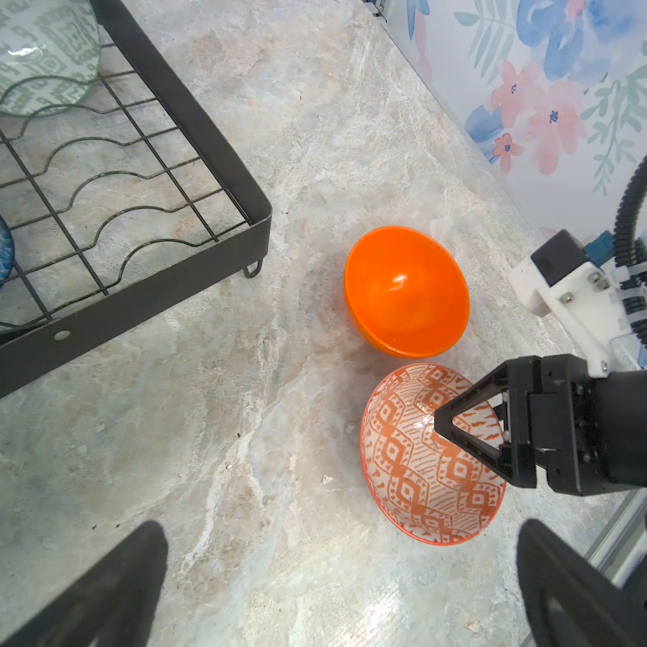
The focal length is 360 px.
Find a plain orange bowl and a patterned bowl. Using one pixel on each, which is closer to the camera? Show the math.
Plain orange bowl: pixel (405, 291), depth ≈ 34.5 cm
Patterned bowl: pixel (421, 465), depth ≈ 28.8 cm
Compare the depths: 28.8 < 34.5
Answer: patterned bowl
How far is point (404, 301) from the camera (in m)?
0.344
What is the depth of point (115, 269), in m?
0.282
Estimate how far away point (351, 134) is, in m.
0.424
